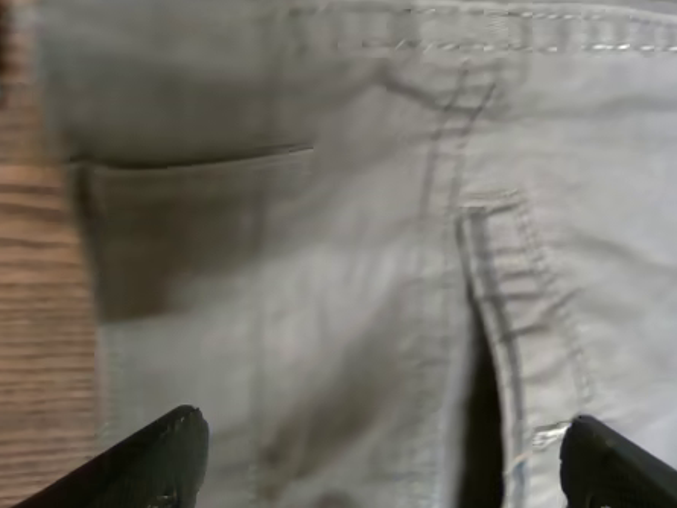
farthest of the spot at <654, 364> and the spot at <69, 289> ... spot at <654, 364>
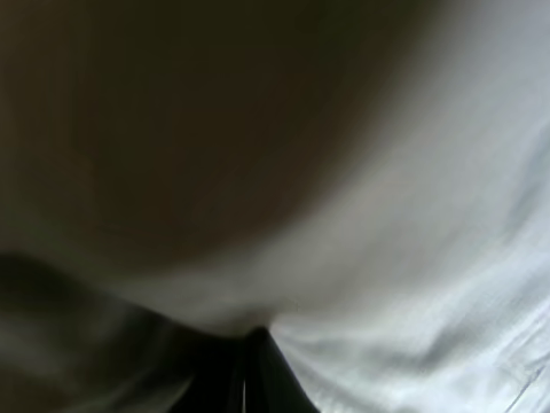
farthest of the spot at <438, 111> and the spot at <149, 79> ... spot at <438, 111>
